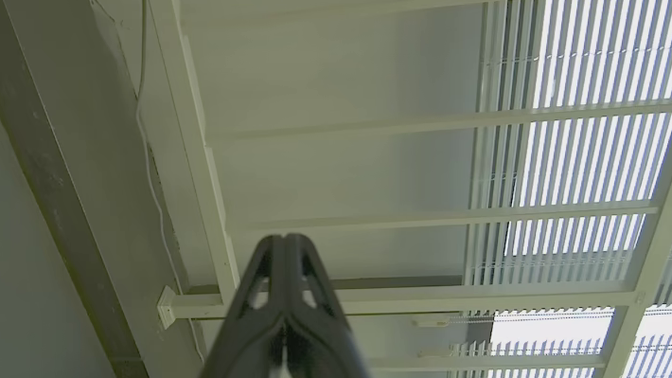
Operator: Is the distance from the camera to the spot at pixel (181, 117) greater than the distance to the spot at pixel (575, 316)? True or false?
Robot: false
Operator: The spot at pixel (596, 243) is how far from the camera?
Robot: about 110.8cm
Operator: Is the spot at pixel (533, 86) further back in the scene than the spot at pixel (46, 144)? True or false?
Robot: true
